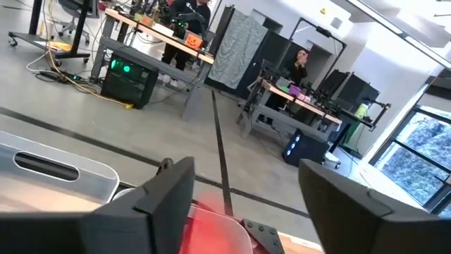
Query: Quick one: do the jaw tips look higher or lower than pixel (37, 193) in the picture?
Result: higher
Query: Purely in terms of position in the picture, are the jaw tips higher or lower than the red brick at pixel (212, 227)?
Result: higher
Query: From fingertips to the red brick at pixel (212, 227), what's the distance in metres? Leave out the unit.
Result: 0.170
